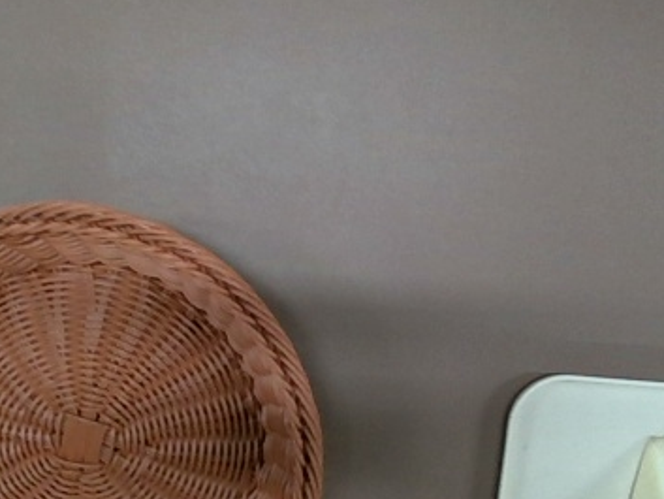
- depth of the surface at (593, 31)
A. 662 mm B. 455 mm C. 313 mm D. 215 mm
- B.
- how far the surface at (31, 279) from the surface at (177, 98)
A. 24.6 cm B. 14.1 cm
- B.
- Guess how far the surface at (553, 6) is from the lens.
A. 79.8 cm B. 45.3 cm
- B.
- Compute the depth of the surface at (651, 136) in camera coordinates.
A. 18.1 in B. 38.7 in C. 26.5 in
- A.
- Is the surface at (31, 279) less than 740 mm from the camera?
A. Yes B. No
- A.
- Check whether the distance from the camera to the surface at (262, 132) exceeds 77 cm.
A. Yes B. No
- B.
